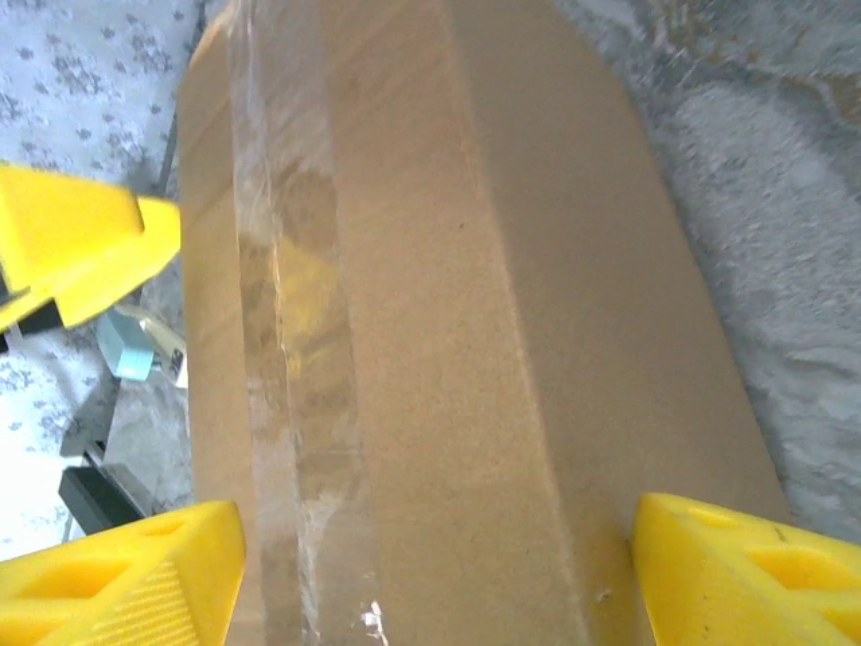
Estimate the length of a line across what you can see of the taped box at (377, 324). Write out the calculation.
True size ≈ 20.1 cm
Edges: (188, 330), (714, 314)
Size in the image = sqrt((714 - 188)^2 + (330 - 314)^2) = 526 px
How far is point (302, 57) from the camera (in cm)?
15.4
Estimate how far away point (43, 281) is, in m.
0.135
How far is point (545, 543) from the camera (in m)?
0.084
